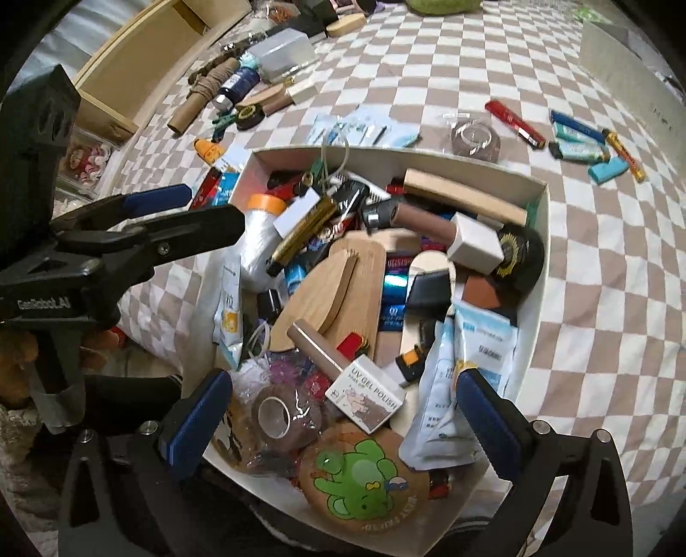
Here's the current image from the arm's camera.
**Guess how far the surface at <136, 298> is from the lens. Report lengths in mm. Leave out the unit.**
314

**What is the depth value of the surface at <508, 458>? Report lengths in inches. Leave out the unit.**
2.4

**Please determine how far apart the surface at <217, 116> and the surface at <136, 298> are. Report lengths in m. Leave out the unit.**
0.342

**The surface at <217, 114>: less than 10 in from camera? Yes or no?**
No

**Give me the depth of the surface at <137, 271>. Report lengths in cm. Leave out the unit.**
6.6

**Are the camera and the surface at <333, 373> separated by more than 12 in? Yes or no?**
No

